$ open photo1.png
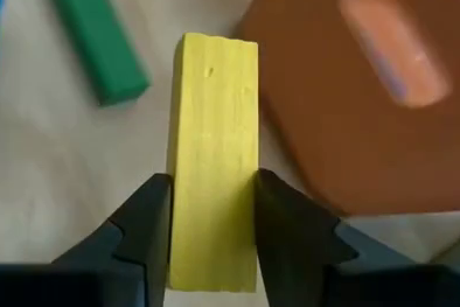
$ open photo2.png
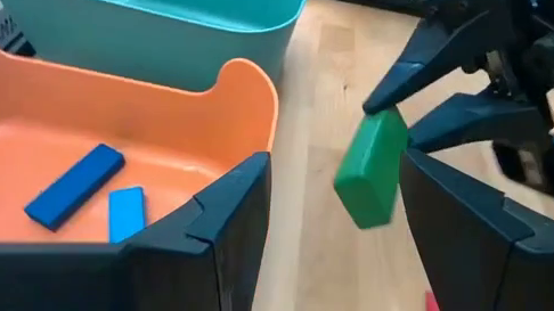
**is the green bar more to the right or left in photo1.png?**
left

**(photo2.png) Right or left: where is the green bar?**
right

